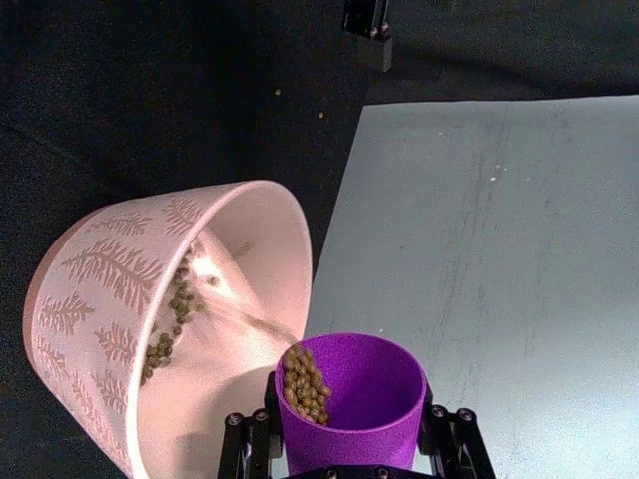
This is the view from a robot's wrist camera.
Q1. Depth comparison between point (160, 183) and the cup at (349, 400): which is farther? Tell me briefly.
A1. For point (160, 183) versus the cup at (349, 400), the deeper object is point (160, 183).

Q2. the depth at point (193, 387)? Tell me briefly.
A2. From the viewpoint of this photo, point (193, 387) is 21.2cm away.

Q3. Check whether the distance from the camera to point (581, 26) exceeds 100cm. Return a boolean.
A3. false

Q4. Work out how far the cup at (349, 400) is from point (367, 234). Tell me briefly.
A4. A straight line from the cup at (349, 400) to point (367, 234) would be 62.0cm long.

Q5. What's the z-distance of point (543, 350) from the camera? Tell me briefly.
A5. The z-distance from the camera to point (543, 350) is 62.8cm.

